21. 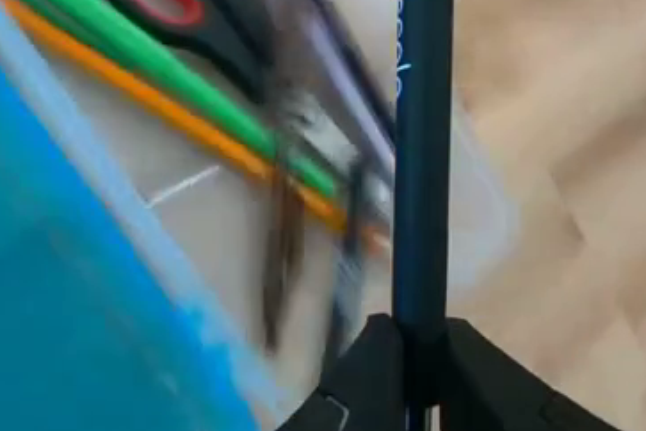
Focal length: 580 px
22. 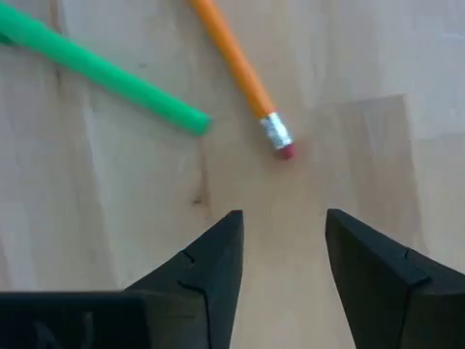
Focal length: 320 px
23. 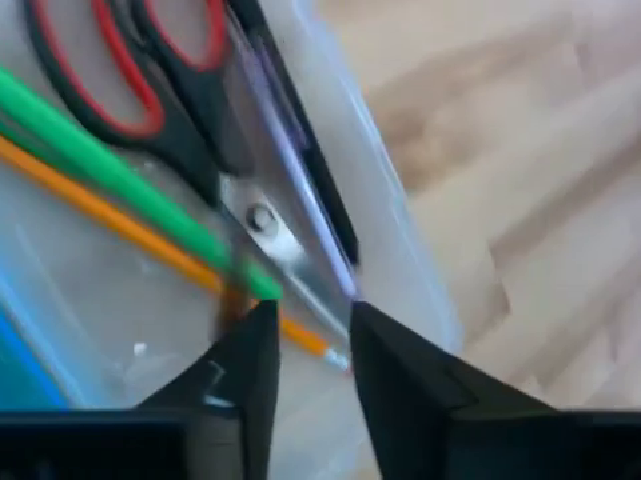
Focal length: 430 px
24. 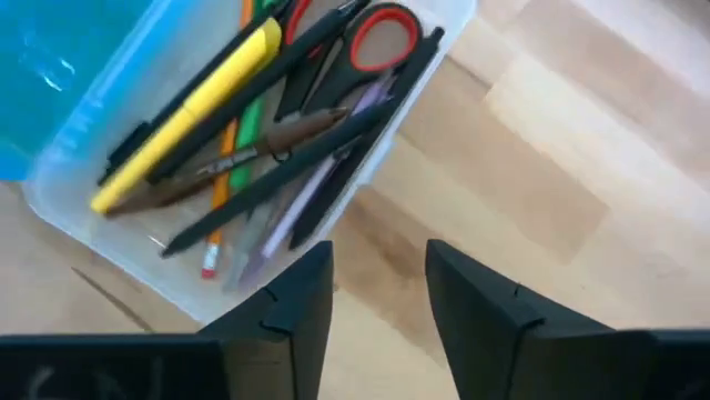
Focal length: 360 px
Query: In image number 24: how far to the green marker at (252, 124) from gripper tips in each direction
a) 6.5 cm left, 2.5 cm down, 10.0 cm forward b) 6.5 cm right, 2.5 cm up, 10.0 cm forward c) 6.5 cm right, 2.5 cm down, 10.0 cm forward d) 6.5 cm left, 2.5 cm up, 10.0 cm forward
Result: d) 6.5 cm left, 2.5 cm up, 10.0 cm forward
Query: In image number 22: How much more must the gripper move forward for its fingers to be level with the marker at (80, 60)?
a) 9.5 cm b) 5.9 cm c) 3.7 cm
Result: c) 3.7 cm
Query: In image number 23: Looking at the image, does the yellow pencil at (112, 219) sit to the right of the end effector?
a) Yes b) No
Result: b) No
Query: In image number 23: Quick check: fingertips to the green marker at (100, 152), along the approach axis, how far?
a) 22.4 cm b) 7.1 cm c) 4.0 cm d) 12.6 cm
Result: b) 7.1 cm
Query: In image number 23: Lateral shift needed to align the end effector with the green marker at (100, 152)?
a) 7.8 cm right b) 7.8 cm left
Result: b) 7.8 cm left
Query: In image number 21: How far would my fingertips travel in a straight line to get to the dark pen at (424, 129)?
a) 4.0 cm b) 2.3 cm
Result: a) 4.0 cm
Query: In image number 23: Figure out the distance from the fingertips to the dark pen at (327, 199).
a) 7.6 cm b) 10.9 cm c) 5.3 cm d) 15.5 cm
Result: b) 10.9 cm
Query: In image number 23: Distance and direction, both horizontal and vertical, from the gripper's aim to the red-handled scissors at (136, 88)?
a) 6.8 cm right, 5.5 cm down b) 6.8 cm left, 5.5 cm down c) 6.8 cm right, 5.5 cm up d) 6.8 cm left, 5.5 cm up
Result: d) 6.8 cm left, 5.5 cm up
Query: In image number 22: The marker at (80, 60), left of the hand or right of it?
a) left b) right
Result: a) left
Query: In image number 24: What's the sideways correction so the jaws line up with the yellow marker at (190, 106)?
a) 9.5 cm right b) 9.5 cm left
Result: b) 9.5 cm left
